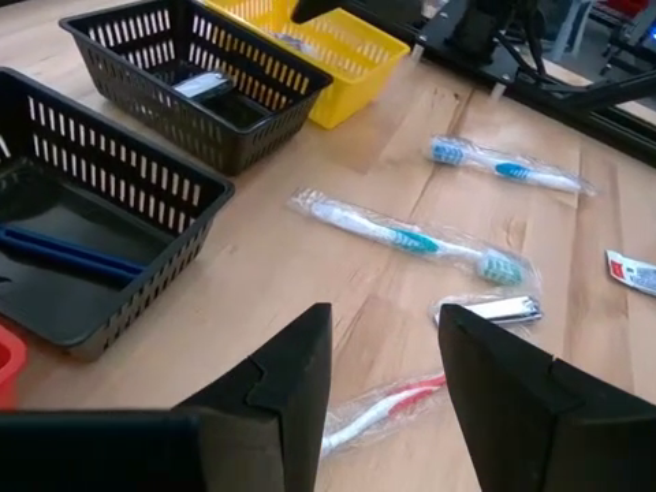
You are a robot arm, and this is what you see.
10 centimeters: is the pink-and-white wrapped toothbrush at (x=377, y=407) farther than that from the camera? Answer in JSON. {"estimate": true}
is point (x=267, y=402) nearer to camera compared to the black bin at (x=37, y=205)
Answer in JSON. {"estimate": true}
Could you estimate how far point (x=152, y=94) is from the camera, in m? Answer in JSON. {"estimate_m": 0.299}
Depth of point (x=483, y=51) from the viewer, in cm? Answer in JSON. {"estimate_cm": 51.0}
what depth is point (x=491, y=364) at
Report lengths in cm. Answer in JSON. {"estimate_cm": 7.4}
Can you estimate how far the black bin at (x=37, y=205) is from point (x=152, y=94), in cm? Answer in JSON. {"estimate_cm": 10.0}
